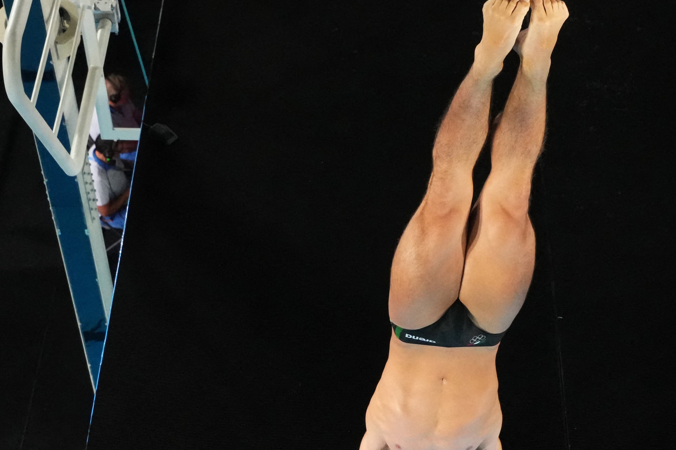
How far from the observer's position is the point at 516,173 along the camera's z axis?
2346mm

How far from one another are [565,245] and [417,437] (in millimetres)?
1136

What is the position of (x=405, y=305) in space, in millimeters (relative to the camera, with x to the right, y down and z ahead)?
(150, 177, 2458)

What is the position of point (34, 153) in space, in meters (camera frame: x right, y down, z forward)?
(-1.40, -0.32, 5.44)

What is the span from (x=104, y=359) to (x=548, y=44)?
1.71 m

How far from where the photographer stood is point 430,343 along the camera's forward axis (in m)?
2.56

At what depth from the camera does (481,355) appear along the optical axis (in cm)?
261

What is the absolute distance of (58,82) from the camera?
3.37 metres

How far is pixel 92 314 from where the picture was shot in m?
3.69

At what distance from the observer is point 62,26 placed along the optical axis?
3576 mm

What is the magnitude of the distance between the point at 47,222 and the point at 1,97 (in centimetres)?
89

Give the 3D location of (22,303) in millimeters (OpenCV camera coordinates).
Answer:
(-1301, 333, 4844)

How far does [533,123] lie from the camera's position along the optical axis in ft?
7.62

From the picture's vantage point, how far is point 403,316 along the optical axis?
8.19ft

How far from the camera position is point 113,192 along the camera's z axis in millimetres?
4751
